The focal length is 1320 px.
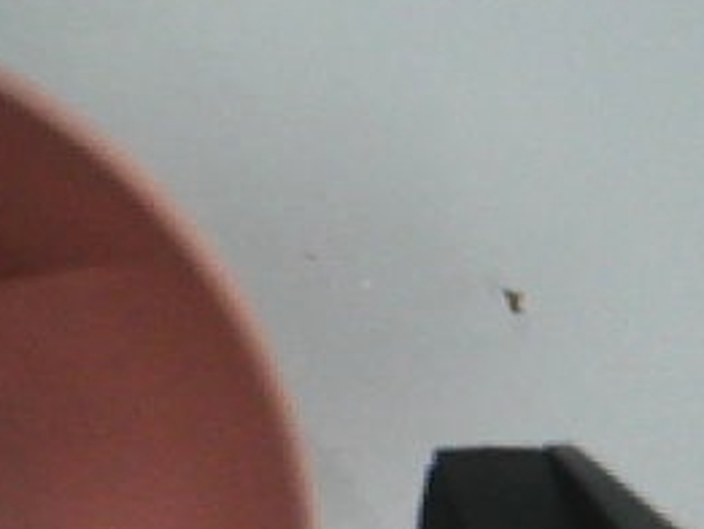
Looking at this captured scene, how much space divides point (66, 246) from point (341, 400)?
53mm

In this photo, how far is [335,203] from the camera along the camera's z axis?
0.707 feet

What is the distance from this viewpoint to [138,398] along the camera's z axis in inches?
7.64

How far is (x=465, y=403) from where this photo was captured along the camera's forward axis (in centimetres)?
21.6

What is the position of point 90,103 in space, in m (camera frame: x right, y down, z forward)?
(-0.043, -0.026, 0.212)

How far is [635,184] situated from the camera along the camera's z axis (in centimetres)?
22.2

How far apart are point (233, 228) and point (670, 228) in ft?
0.229

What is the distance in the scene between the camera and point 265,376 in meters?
0.161

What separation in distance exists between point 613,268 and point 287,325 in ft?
0.174

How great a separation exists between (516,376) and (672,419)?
0.082ft

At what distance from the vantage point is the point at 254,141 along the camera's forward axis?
0.704 feet

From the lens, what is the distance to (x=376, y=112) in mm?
217

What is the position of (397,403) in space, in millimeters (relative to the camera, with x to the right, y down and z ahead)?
(7, 22, 215)

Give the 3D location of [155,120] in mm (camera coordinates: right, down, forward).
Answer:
(-32, -24, 213)

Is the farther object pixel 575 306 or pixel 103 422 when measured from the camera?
pixel 575 306

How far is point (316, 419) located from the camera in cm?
21.4

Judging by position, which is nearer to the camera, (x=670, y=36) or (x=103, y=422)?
(x=103, y=422)

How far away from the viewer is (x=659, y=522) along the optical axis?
95mm

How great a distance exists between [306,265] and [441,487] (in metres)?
0.112

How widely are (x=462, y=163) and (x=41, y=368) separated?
7.5cm
